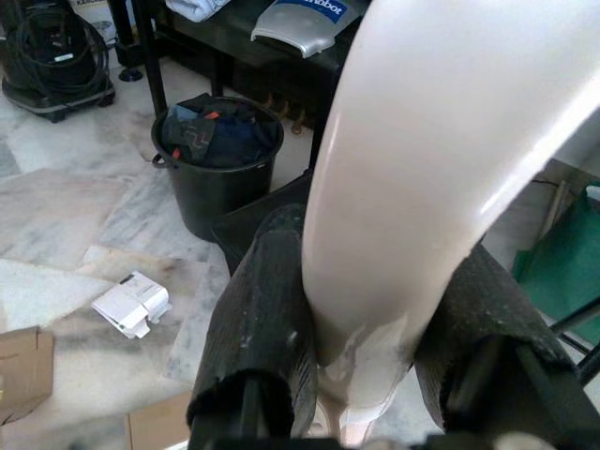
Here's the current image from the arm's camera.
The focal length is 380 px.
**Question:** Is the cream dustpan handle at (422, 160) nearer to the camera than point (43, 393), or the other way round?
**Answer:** The cream dustpan handle at (422, 160).

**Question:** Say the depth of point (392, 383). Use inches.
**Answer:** 3.1 inches.

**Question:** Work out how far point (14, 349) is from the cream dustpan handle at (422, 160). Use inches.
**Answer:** 36.5 inches.

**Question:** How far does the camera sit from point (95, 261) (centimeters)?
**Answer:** 90.0 centimeters.

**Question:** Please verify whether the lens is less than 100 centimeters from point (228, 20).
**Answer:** Yes.

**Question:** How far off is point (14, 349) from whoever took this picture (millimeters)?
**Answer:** 741 millimeters.

